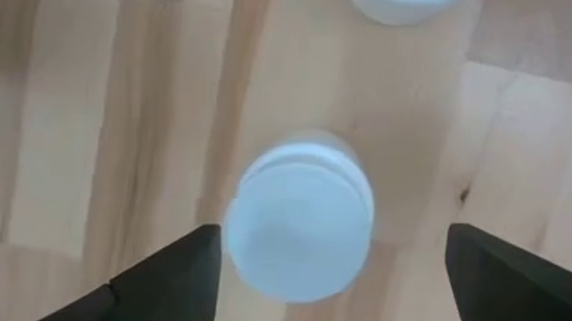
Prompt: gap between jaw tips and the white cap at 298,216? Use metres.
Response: approx 0.012 m

